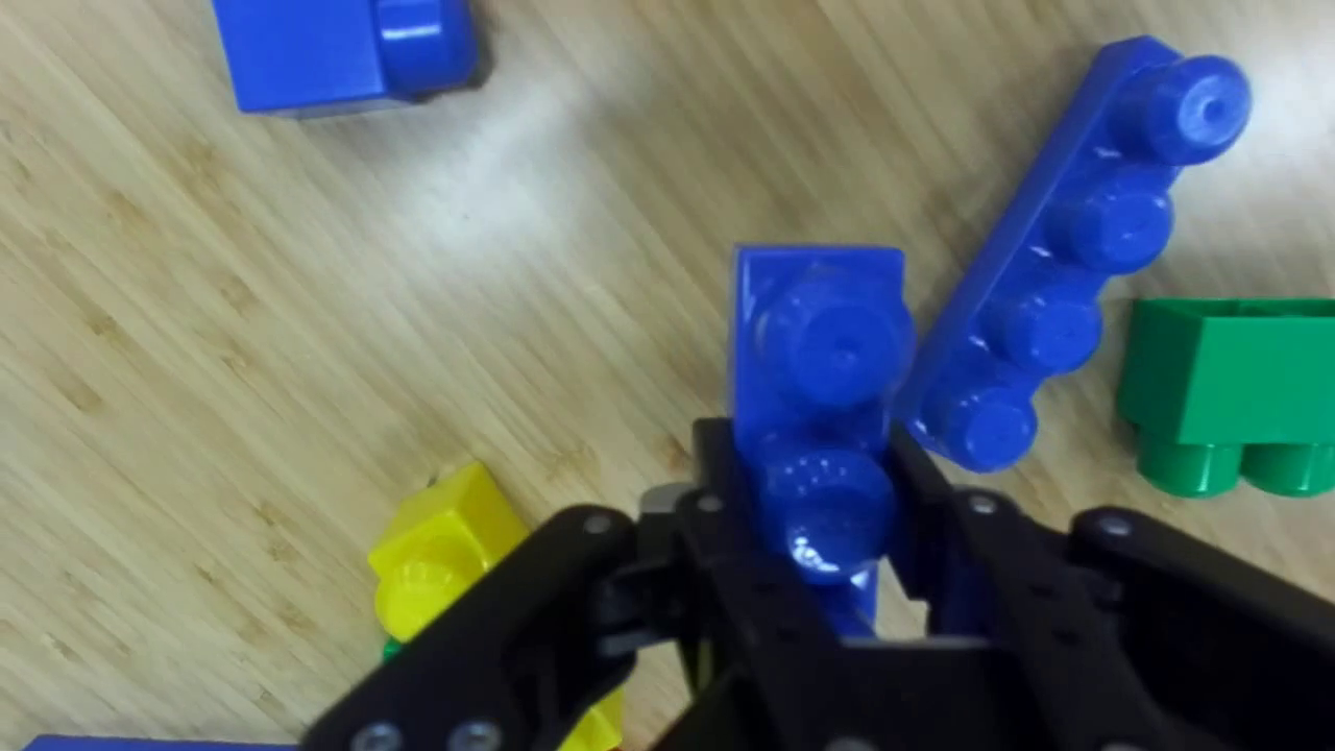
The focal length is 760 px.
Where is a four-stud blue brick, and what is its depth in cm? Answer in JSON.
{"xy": [1044, 283], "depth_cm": 20.8}
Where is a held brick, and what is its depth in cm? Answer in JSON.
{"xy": [834, 344], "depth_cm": 12.9}
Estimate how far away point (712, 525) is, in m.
0.121
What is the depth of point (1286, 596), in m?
0.103
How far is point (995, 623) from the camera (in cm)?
9.5
